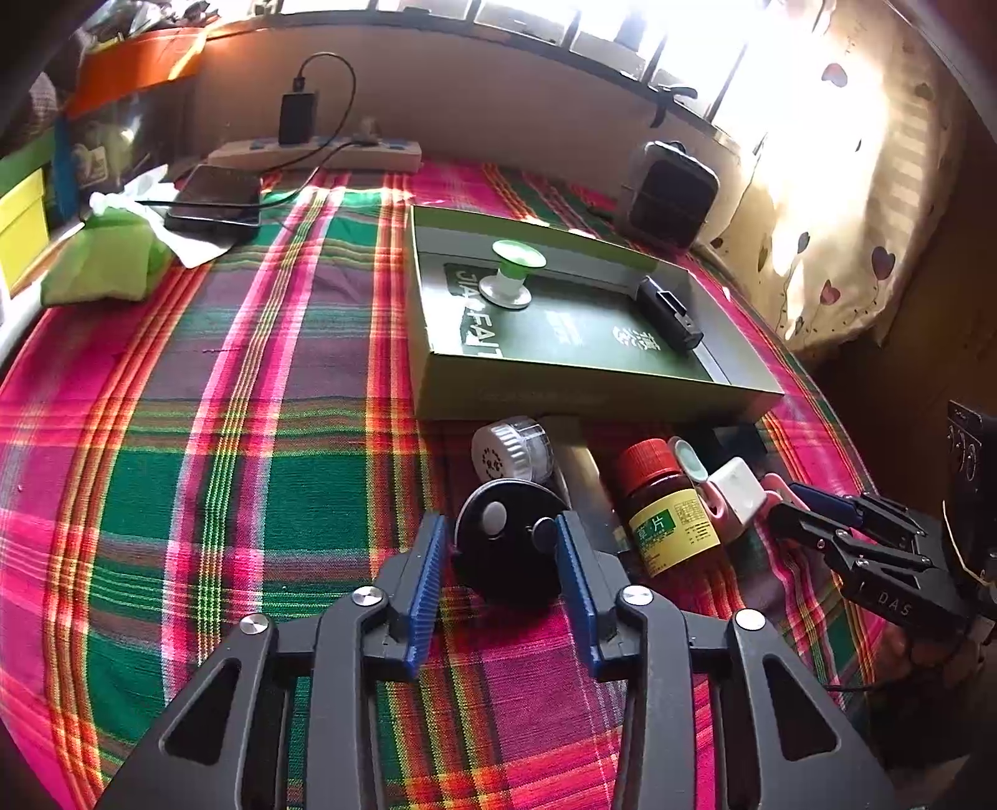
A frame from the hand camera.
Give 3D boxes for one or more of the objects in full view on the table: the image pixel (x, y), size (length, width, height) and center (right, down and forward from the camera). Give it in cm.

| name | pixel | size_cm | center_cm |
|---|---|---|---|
| brown medicine bottle | [665, 517] | [5.0, 2.3, 3.1] | [6.0, 4.2, 14.1] |

